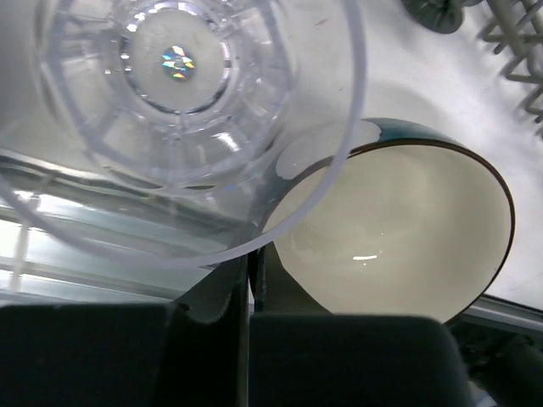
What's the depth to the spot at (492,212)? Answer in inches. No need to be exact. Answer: 5 in
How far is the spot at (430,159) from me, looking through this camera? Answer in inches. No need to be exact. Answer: 5 in
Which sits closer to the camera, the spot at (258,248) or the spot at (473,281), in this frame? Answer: the spot at (258,248)
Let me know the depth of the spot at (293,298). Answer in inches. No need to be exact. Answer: 3 in
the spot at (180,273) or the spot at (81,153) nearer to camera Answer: the spot at (81,153)
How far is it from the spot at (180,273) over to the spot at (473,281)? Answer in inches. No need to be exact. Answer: 6 in
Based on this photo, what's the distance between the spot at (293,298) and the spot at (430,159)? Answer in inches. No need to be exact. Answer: 4 in
